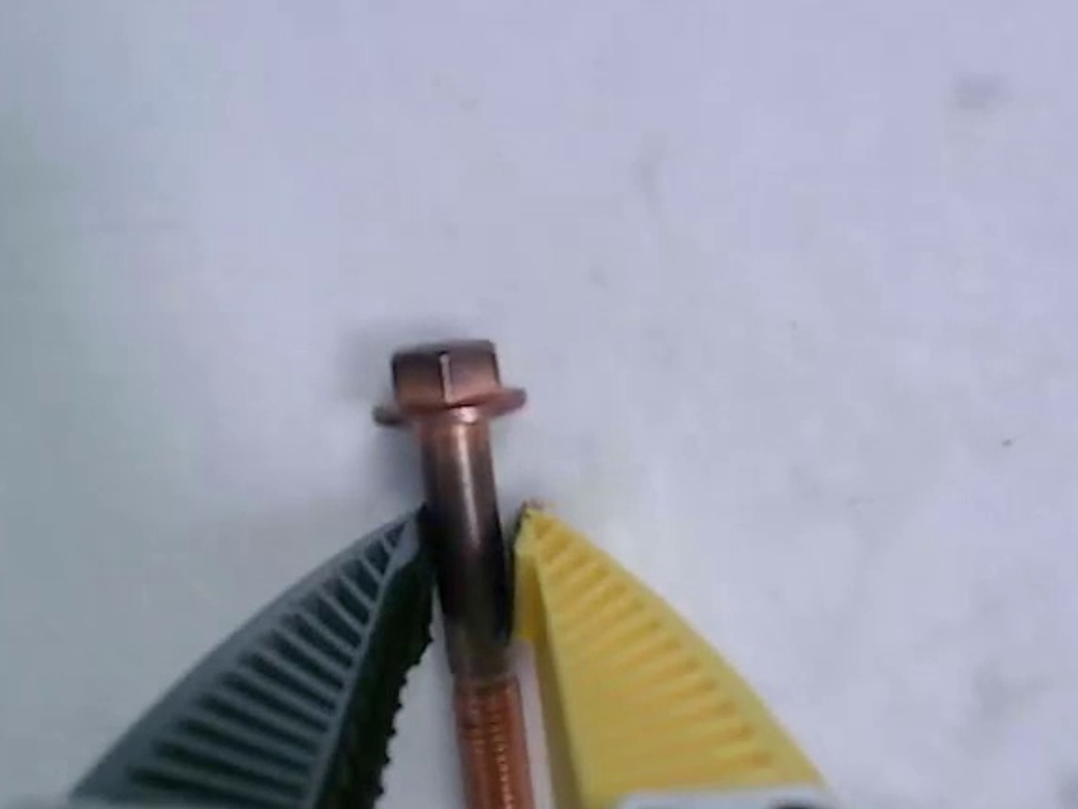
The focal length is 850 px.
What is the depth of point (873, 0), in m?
0.102
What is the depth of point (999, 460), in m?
0.106
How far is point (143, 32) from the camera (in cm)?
11.4
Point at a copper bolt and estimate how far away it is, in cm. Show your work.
Pixel: (456, 461)
Endpoints: (447, 343), (459, 764)
Size in pixels = √((459 − 447)² + (764 − 343)²) = 421 px
Real size ≈ 5.5 cm
Distance = focal length × real size ÷ size in pixels = 850 × 5.5 ÷ 421 = 11.1 cm
